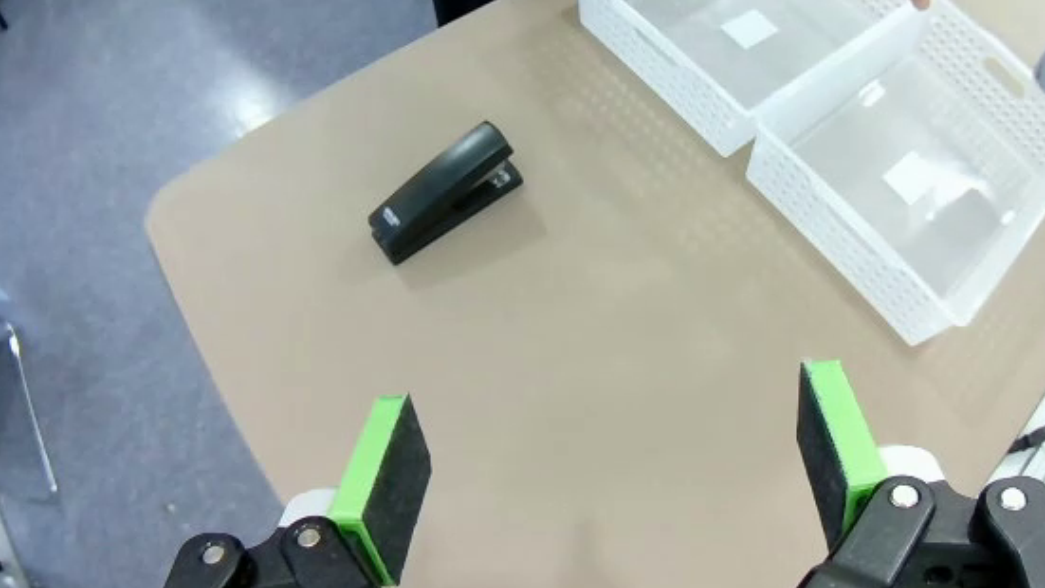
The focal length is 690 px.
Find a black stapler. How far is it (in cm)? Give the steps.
Pixel: (471, 175)
Opposite edges: (374, 238), (510, 148)
Apparent span = sqrt((510 - 374)**2 + (238 - 148)**2) = 163 px
True span ~ 11.5 cm
Distance = focal length * true span / apparent span = 690 * 11.5 / 163 = 48.7 cm
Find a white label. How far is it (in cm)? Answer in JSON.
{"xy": [750, 29], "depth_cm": 63.6}
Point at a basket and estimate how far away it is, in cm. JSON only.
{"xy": [918, 156], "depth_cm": 56.7}
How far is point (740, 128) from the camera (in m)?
0.512
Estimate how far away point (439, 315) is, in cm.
47.5
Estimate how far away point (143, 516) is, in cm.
113.6
